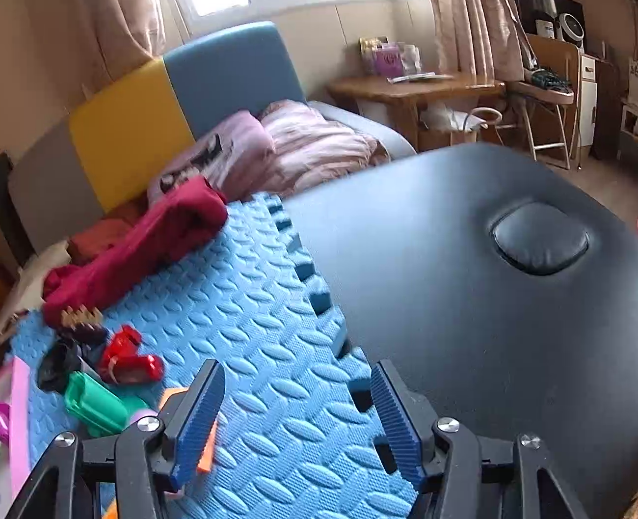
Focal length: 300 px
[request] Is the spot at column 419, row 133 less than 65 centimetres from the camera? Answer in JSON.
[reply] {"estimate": false}
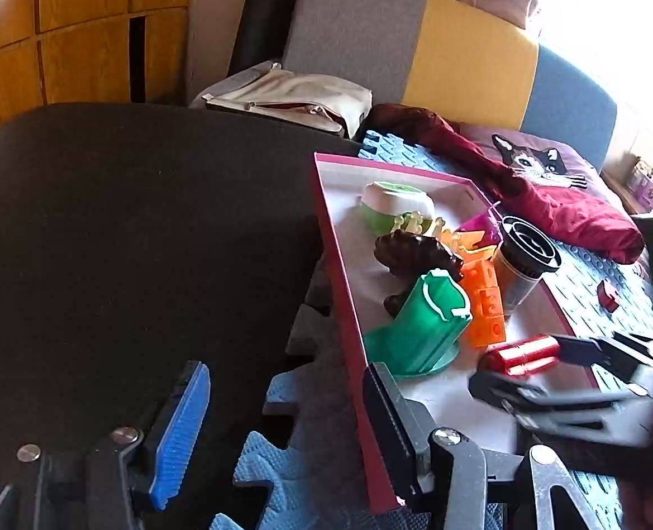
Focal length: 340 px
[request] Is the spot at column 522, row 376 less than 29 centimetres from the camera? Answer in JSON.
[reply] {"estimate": true}
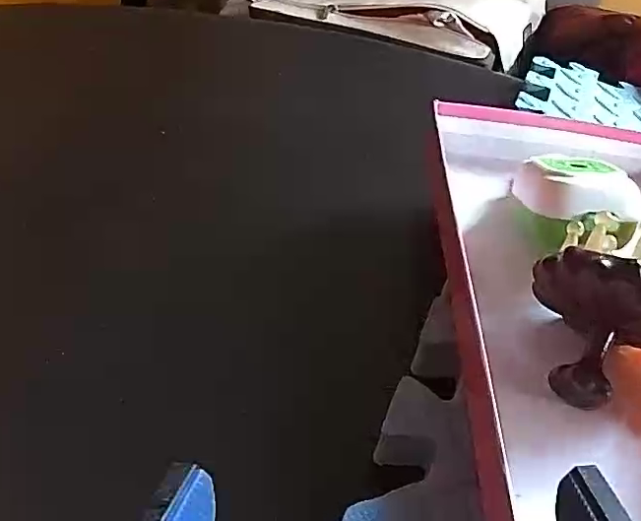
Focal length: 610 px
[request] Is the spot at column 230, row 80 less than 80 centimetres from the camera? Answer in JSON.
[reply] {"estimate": true}
